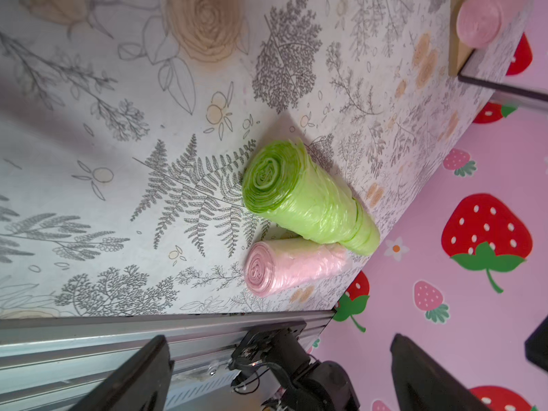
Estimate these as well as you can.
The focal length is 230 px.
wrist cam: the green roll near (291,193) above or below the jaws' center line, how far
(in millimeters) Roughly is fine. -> up: 30
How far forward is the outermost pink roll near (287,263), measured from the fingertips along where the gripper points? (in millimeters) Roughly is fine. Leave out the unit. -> 117
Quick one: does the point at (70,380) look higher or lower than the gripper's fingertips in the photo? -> lower
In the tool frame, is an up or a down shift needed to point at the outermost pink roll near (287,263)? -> down
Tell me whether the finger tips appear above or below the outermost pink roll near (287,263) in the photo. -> below
